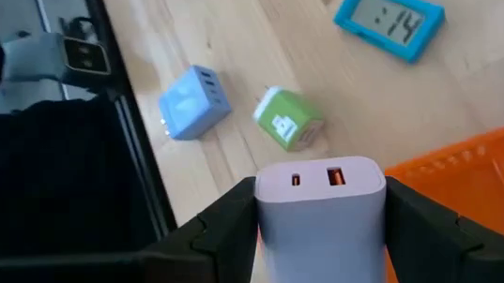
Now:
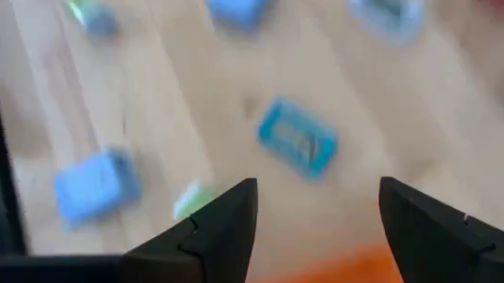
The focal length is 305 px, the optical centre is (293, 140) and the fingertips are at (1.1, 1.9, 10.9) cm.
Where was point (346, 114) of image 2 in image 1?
out of view
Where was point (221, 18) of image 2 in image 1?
out of view
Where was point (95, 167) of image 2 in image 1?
[186, 82]
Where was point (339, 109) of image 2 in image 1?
out of view
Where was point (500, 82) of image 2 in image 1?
out of view
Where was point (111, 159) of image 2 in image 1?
[197, 74]
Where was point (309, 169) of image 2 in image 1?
[405, 53]
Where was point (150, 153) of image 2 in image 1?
[234, 68]
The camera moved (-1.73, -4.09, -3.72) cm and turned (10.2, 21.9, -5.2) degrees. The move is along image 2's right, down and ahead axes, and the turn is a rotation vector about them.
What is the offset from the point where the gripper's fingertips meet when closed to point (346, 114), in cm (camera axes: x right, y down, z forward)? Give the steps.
Same point in image 1: out of view, so can't triangulate
Depth by eye ~ 26.2 cm
Right of the camera = (x - centre x) * depth / focal length = (346 - 293) * 26.2 / 305 = 4.6 cm
Down from the camera = (y - centre y) * depth / focal length = (114 - 140) * 26.2 / 305 = -2.2 cm
Offset = (right, down, depth) - fingertips = (4.6, -2.2, 26.2) - (1.1, 1.9, 10.9) = (3.5, -4.1, 15.3) cm
Would closing now pinch that exact spot? no
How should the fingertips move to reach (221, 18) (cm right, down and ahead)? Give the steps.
Same point in image 1: out of view, so can't triangulate
Depth by eye ~ 28.2 cm
Right of the camera ~ -6.8 cm
Down from the camera ~ -11.4 cm
Offset = (right, down, depth) - fingertips = (-6.8, -11.4, 28.2) - (1.1, 1.9, 10.9) = (-7.9, -13.3, 17.3) cm
Would closing now pinch that exact spot? no
